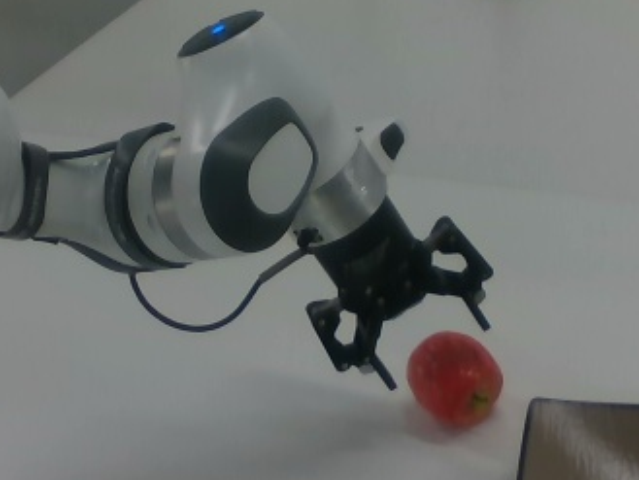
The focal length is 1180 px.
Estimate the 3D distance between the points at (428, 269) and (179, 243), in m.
0.238
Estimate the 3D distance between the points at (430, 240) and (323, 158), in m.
0.142
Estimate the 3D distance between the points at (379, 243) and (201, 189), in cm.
18.8
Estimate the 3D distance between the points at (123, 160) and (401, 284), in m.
0.255
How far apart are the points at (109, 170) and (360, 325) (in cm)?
26.3
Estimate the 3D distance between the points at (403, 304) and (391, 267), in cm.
5.8
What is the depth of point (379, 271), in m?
0.909
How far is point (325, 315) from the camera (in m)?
0.947
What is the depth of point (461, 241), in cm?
94.1
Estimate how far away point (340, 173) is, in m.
0.864
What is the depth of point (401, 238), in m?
0.915
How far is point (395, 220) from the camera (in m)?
0.912
